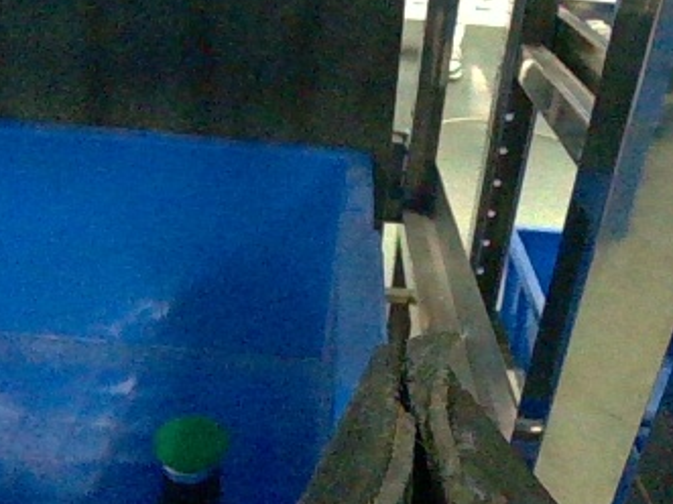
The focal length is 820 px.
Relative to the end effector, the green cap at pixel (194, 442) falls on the left.
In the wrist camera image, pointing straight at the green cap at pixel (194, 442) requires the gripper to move down.
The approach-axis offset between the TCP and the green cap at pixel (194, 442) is 214 millimeters.
